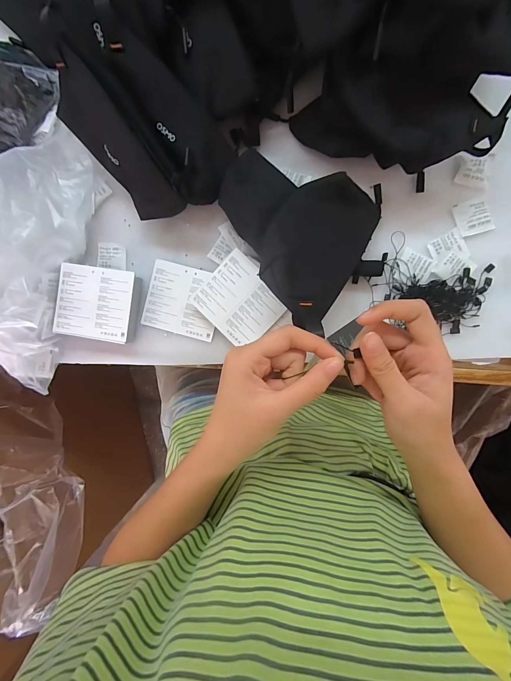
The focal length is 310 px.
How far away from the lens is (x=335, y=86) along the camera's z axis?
338mm

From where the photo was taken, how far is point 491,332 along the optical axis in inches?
14.76

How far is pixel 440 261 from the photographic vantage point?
0.377 metres

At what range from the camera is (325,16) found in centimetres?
28.7

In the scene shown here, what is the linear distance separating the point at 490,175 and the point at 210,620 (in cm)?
50.9

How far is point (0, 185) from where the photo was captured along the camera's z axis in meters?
0.331

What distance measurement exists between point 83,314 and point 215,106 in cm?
29.7

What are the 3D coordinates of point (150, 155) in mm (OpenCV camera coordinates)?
(-114, -201, 338)

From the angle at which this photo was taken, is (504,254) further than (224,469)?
Yes

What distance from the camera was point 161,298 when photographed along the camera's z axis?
41.7 centimetres

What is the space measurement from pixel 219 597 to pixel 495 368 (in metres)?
0.389

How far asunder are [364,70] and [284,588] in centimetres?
44.6

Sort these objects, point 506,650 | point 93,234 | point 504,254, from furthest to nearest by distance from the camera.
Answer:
point 93,234 → point 504,254 → point 506,650

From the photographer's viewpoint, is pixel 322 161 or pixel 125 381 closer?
pixel 322 161

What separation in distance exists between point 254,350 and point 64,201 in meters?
0.314

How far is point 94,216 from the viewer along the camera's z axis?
423 millimetres

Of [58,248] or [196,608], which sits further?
[58,248]

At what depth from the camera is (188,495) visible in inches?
10.02

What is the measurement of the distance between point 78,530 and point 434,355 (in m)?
0.768

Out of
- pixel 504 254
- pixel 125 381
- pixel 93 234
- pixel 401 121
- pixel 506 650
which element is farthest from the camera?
pixel 125 381

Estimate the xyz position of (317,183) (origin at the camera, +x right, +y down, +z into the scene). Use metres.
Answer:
(0.068, -0.171, 0.338)

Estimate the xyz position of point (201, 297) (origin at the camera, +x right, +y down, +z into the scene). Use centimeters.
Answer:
(-6.8, -5.4, 39.4)

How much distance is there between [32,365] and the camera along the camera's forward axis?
1.336 ft
